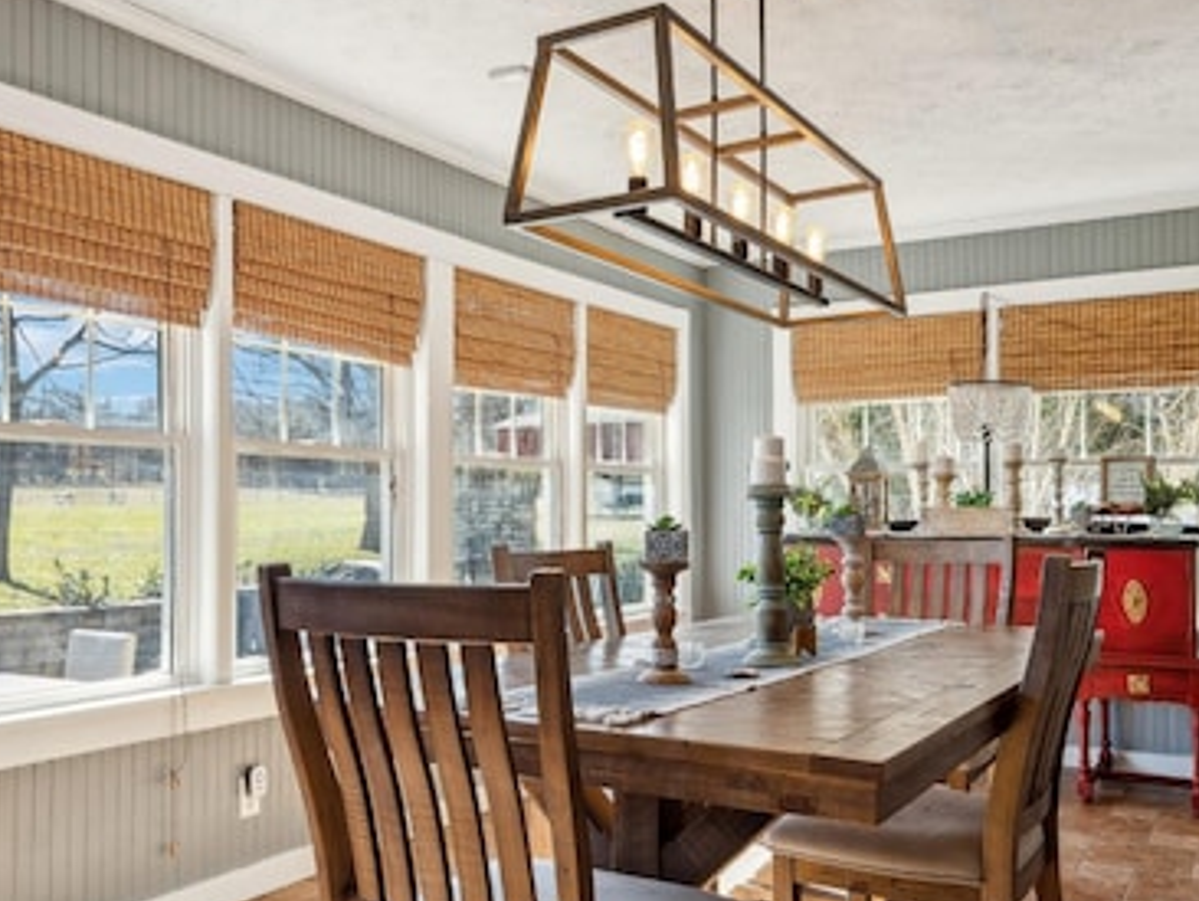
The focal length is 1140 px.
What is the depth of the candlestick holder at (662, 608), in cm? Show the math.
Opposite edges: (665, 551), (665, 685)
Physical size: about 26.9 cm
Size in the image = 685 - 551 = 134 px
Depth = focal length * physical size / size in the image = 1140 * 26.9 / 134 = 228.9 cm
